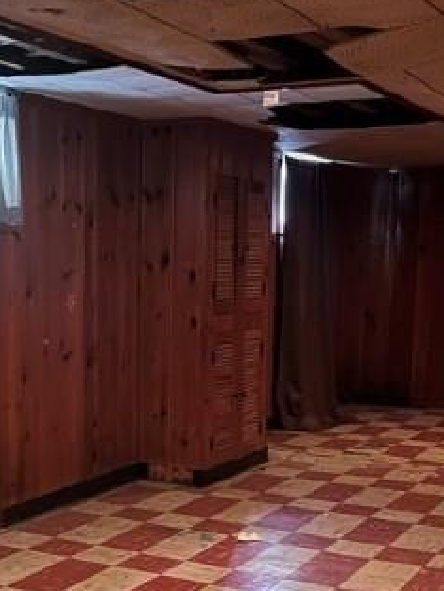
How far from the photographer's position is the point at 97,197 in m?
5.72

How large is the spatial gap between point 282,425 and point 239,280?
2.09m

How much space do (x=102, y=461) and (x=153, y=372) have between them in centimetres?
63

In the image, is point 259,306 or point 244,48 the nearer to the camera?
point 244,48

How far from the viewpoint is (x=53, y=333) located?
5.35 meters

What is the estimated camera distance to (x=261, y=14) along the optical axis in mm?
3048

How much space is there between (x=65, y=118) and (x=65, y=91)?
0.47m

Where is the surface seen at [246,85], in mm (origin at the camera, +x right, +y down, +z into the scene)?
(96, -852, 4376)

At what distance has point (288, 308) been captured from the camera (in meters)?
7.97

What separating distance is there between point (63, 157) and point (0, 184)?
68 cm

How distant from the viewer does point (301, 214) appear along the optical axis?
8.01 meters

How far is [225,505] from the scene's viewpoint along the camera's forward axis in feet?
18.3

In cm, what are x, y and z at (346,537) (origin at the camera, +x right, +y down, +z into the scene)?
(62, 120, 503)

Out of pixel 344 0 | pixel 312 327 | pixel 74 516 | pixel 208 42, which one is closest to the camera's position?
pixel 344 0

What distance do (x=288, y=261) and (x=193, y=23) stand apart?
487 cm

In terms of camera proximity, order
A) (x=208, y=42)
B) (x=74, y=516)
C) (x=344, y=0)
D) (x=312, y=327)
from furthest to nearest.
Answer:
(x=312, y=327) > (x=74, y=516) > (x=208, y=42) > (x=344, y=0)

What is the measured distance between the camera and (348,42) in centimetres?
344

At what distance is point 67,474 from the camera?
5.48 m

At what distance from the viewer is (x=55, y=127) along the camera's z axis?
17.5 feet

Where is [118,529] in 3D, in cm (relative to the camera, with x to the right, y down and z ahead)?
(-52, 116, 502)

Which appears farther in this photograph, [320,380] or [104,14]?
[320,380]

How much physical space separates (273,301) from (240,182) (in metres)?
1.13

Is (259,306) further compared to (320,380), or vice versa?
(320,380)
